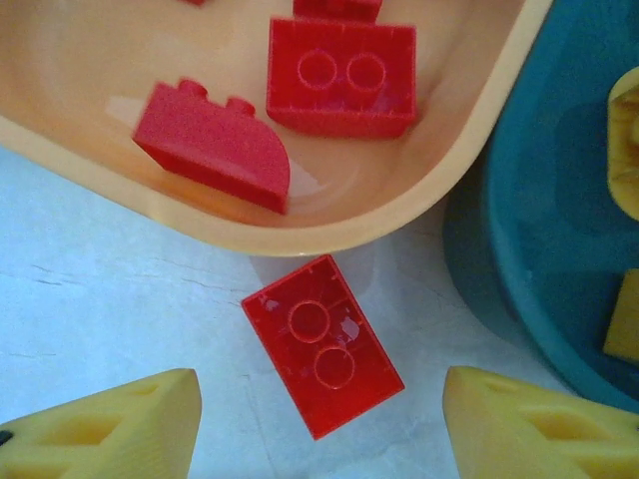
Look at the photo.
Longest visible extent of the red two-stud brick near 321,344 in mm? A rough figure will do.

48 mm.

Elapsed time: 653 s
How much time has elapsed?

653 seconds have elapsed.

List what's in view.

Toy bricks, two containers, gripper fingers, pale surface

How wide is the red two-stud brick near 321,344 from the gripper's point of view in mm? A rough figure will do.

31 mm.

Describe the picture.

A gripper with two yellow fingers is over a red toy brick on a pale surface, beside an orange container of red bricks and a teal container with yellow pieces.

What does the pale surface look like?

It is whitish with faint, thin crack-like streaks.

